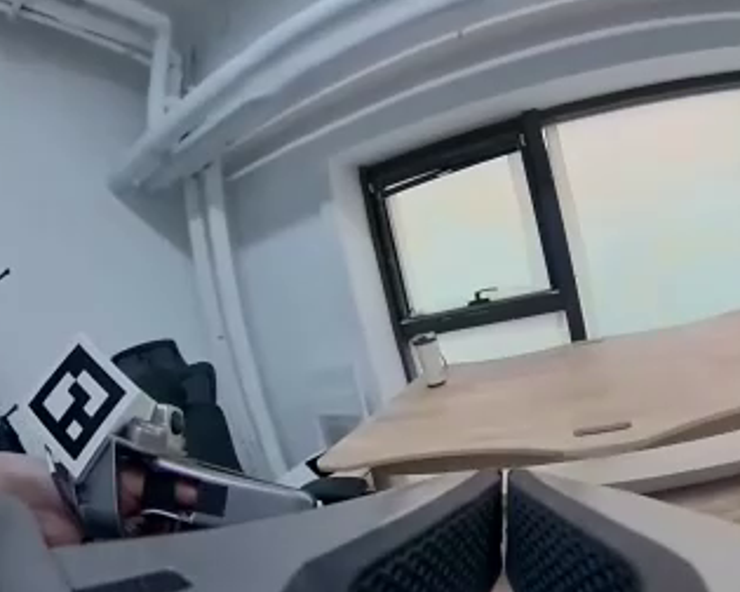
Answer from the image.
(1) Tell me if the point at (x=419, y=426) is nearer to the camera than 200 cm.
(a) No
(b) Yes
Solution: b
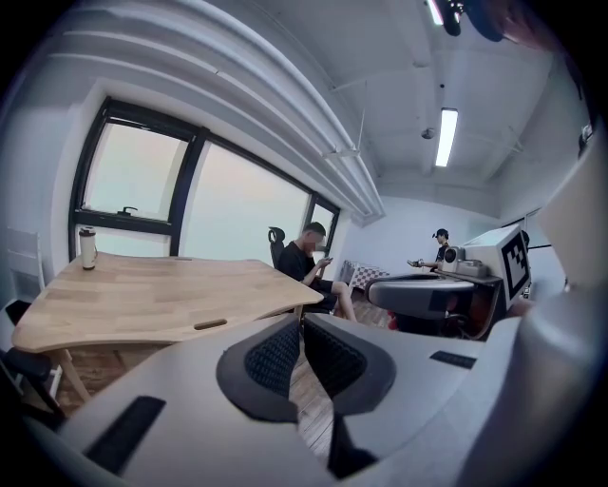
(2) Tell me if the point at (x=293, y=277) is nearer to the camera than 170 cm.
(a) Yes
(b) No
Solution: a
